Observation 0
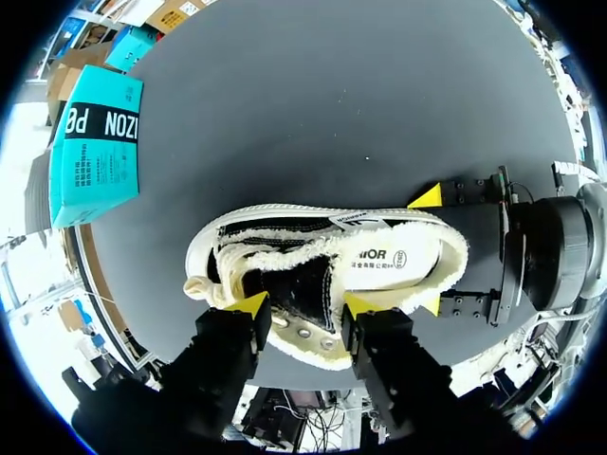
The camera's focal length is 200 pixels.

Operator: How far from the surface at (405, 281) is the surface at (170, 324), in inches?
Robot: Approximately 15.2 in
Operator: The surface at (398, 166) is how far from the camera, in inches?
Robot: Approximately 6.5 in
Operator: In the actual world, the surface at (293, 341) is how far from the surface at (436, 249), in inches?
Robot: Approximately 5.2 in
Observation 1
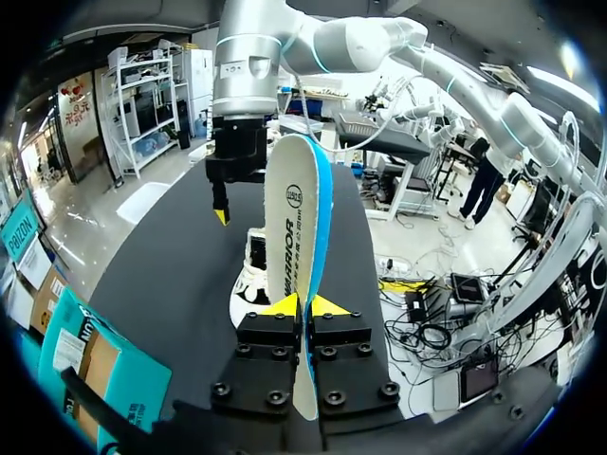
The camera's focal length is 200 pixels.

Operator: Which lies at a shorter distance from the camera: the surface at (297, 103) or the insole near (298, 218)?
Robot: The insole near (298, 218)
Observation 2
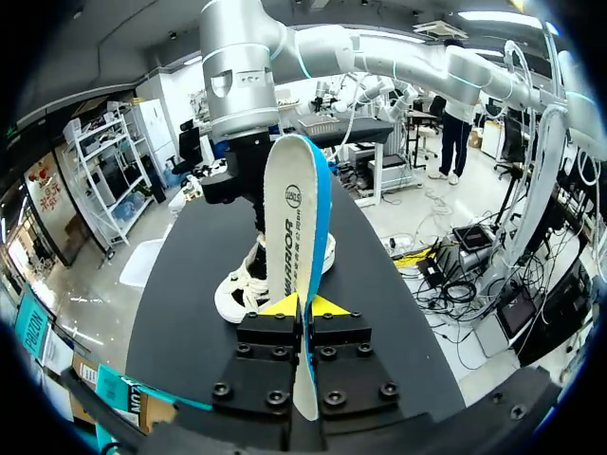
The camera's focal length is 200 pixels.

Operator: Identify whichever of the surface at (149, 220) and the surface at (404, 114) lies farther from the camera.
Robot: The surface at (149, 220)
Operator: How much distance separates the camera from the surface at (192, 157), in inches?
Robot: Approximately 114.1 in
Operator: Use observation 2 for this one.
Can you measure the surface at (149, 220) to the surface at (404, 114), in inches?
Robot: Approximately 146.0 in
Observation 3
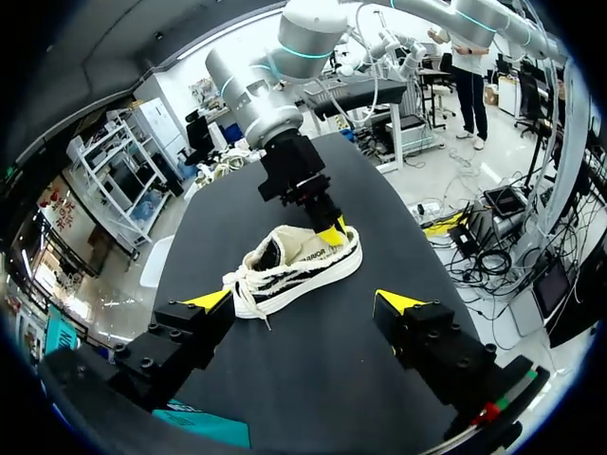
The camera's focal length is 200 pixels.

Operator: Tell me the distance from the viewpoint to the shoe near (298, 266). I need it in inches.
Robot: Approximately 10.4 in
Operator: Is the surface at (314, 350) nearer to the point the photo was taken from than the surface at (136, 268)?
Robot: Yep
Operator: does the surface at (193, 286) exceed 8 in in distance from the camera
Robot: Yep
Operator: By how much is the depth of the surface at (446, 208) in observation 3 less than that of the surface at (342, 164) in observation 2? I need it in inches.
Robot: 42.4 in
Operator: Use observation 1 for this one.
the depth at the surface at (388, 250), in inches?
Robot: Approximately 59.5 in
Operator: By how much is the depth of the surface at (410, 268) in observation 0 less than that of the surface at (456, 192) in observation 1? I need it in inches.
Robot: 89.9 in
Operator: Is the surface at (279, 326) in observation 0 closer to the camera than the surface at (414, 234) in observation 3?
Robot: Yep
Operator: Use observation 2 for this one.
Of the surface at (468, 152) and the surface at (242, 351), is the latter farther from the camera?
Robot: Nope
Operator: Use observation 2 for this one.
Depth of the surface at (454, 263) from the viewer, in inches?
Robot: Approximately 35.2 in
